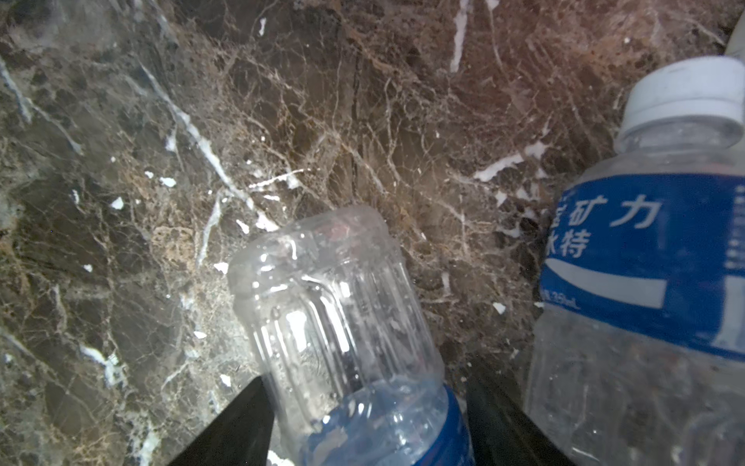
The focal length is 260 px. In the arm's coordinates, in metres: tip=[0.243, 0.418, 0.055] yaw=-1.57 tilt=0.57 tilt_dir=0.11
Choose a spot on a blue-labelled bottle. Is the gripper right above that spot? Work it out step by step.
Blue-labelled bottle: at (637, 381)
Where the gripper would land: (371, 355)
Gap right in the image ≈ 0.081 m
Gap up in the image ≈ 0.010 m (measured parallel to the ground, though from here the point appears below the landing spot)
Image right, in the arm's axes = (cos(yaw), sin(yaw)) = (cos(-1.57), sin(-1.57)) = (0.001, -1.000)
Image up, in the arm's axes = (-sin(yaw), cos(yaw)) = (1.000, 0.001)
Move = gap right × image right + gap up × image up = 0.081 × (0.001, -1.000) + 0.010 × (1.000, 0.001) = (0.010, -0.081) m
Target = tip + move = (0.243, 0.418) + (0.010, -0.081) = (0.253, 0.337) m
Length of the move = √(0.010² + (-0.081)²) = 0.082 m
Lined up (within 0.02 m)? 0.082 ≥ 0.02, so no
